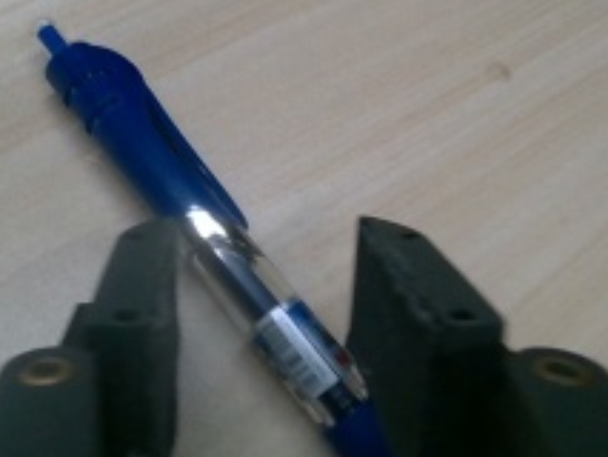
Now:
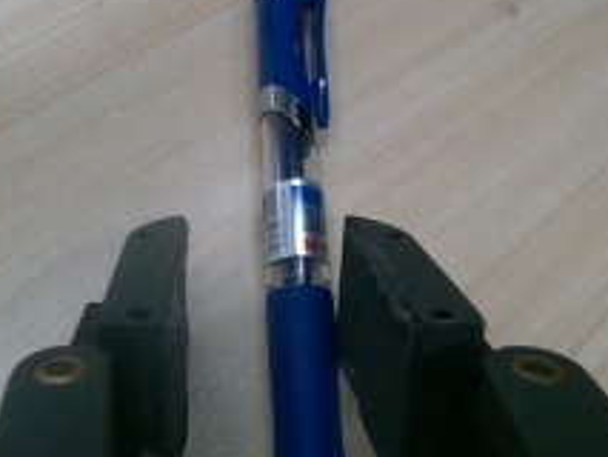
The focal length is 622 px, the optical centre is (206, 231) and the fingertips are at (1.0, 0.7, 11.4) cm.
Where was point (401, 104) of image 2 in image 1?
[388, 165]
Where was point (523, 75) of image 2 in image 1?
[513, 143]
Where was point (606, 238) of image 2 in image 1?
[586, 319]
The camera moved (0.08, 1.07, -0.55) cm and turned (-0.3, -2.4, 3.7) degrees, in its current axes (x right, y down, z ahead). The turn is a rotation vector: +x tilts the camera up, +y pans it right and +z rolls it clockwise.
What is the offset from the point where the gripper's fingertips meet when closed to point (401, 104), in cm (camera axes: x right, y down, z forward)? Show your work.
Same point in image 1: (388, 165)
Lens distortion: small
Corrected for the turn = (388, 165) rotated by (0.3, 2.4, -3.7) degrees = (412, 148)
Disparity in y = 148 − 104 = 44 px
Pixels from centre = 148 − 231 = -83 px
Depth = (focal length × move down − pixels from centre × move ahead) / disparity = (622 × 1.07 − (-83) × (-0.55)) / 44 = (665.54 − 45.65) / 44 = 619.89 / 44 = 14.1 cm
Right of the camera = (x − centre x) × depth / focal length = (401 − 206) × 14.1 / 622 = 4.4 cm
Down from the camera = (y − centre y) × depth / focal length = (104 − 231) × 14.1 / 622 = -2.9 cm
Offset = (right, down, depth) − fingertips = (4.4, -2.9, 14.1) − (1.0, 0.7, 11.4) = (3.4, -3.6, 2.7) cm
Between the fingers? no
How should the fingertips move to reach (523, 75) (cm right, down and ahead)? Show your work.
Same point in image 1: (513, 143)
Lens distortion: small
Corrected for the turn = (513, 143) rotated by (0.3, 2.4, -3.7) degrees = (540, 117)
Disparity in y = 117 − 75 = 42 px
Pixels from centre = 117 − 231 = -114 px
Depth = (focal length × move down − pixels from centre × move ahead) / disparity = (622 × 1.07 − (-114) × (-0.55)) / 42 = (665.54 − 62.7) / 42 = 602.84 / 42 = 14.4 cm
Right of the camera = (x − centre x) × depth / focal length = (523 − 206) × 14.4 / 622 = 7.3 cm
Down from the camera = (y − centre y) × depth / focal length = (75 − 231) × 14.4 / 622 = -3.6 cm
Offset = (right, down, depth) − fingertips = (7.3, -3.6, 14.4) − (1.0, 0.7, 11.4) = (6.3, -4.3, 3.0) cm
Between the fingers? no
